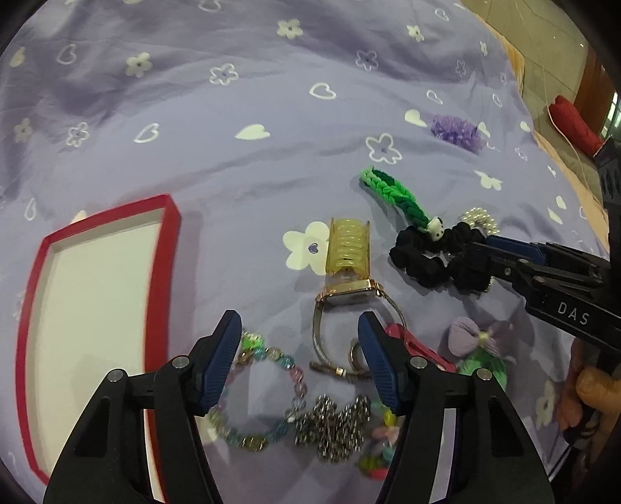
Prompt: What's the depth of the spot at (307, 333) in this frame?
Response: 14 cm

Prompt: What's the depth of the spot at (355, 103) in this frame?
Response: 28 cm

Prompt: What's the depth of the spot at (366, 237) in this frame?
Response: 15 cm

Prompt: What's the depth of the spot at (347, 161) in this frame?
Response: 22 cm

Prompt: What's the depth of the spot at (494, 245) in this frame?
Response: 15 cm

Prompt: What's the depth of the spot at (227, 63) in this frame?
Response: 26 cm

